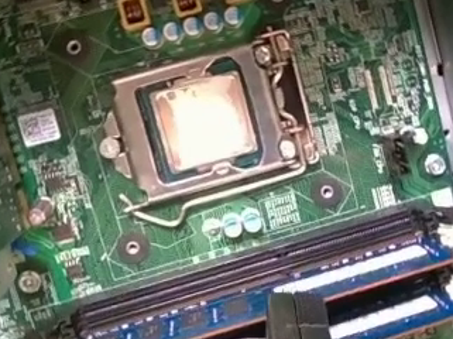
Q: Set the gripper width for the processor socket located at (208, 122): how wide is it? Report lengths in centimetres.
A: Roughly 4.7 cm
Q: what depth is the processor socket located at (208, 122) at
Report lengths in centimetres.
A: Roughly 20.0 cm
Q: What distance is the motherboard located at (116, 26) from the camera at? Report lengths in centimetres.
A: Roughly 19.8 cm
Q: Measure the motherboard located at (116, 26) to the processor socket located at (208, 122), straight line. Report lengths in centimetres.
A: Roughly 4.7 cm
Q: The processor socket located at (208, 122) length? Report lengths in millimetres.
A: Roughly 74 mm
